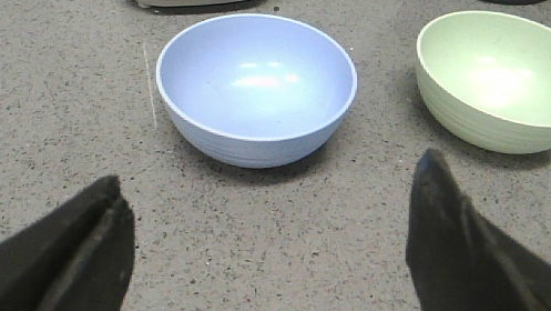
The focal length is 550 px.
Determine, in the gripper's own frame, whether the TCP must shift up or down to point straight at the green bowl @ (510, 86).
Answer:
Move the gripper down.
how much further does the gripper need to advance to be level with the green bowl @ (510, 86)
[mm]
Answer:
Approximately 320mm.
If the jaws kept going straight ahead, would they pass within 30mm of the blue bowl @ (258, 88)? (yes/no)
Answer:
no
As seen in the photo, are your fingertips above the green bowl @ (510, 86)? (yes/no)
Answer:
No.
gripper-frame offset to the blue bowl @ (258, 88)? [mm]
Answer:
Go 14mm to the left, 65mm down and 294mm forward.
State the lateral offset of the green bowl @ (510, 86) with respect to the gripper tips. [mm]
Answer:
I'd say 188mm to the right.
